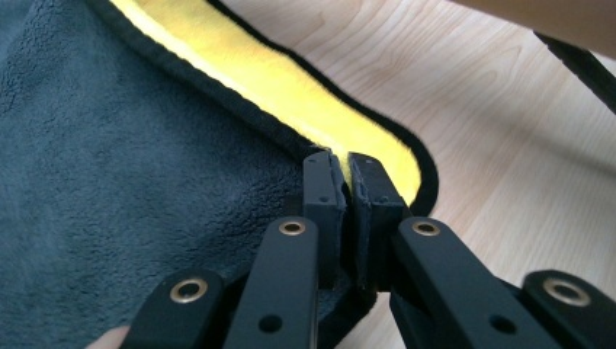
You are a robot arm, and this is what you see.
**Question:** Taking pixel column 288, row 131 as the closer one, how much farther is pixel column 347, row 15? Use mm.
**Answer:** Roughly 98 mm

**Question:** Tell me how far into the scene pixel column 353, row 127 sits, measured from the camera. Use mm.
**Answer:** Roughly 185 mm

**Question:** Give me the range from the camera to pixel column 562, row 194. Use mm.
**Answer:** Roughly 180 mm

